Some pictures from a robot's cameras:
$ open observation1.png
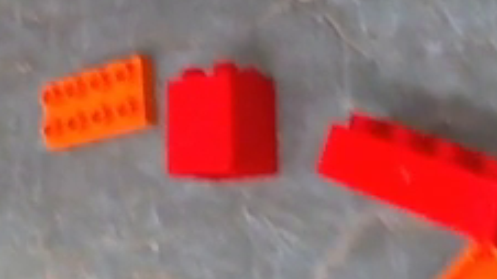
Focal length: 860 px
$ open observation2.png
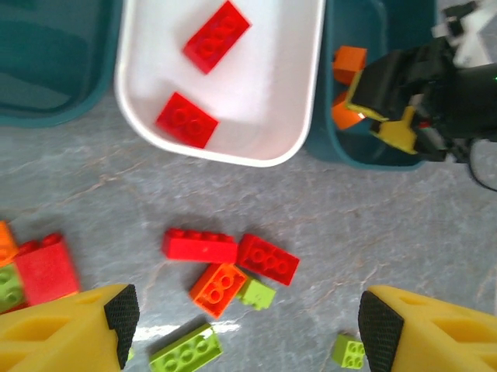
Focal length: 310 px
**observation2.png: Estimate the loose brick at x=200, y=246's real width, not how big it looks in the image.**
2.7 cm

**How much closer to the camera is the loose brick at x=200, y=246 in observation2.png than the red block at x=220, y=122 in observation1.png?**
5.3 cm

